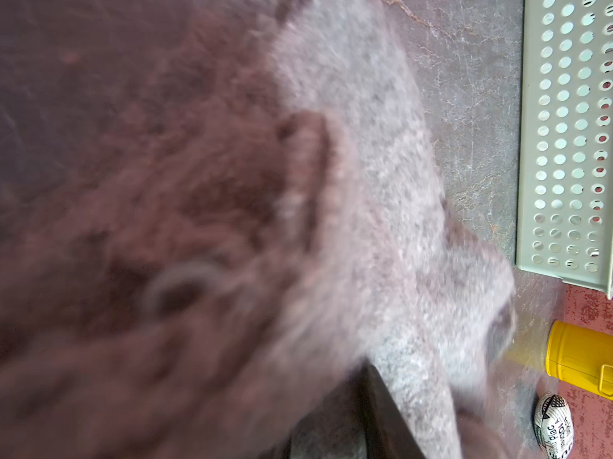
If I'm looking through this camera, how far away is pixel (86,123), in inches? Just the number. 3.5
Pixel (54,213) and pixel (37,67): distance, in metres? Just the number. 0.039
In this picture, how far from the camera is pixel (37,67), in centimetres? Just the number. 8.2
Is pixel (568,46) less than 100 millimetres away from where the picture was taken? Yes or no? No
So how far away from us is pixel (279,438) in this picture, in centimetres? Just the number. 6.9
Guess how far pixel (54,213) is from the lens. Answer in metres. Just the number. 0.086
